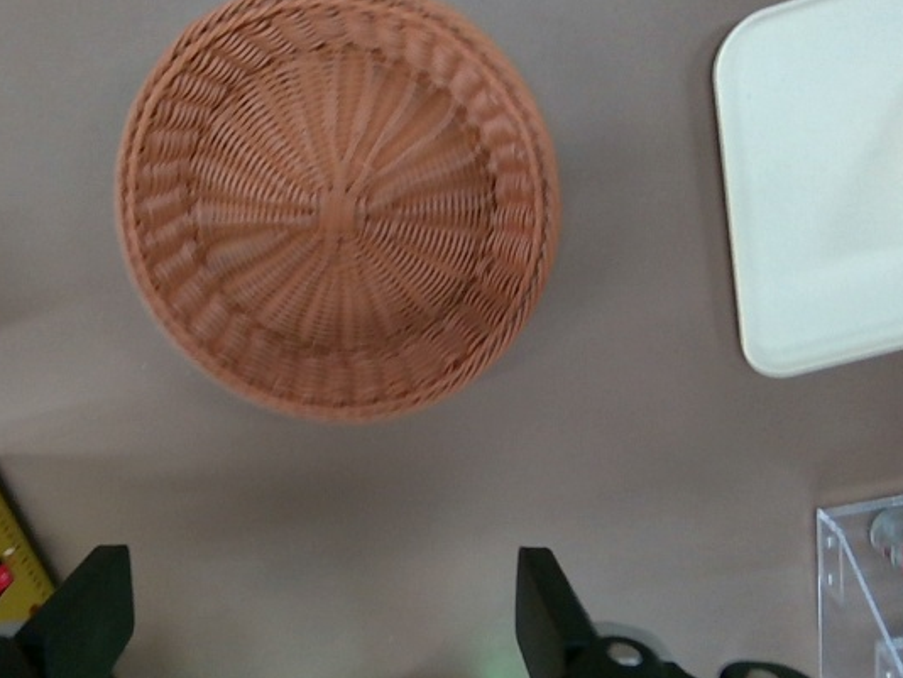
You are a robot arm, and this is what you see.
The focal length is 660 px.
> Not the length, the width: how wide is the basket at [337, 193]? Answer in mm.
Around 288 mm across.
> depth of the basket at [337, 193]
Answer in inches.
Estimated at 18.5 in.
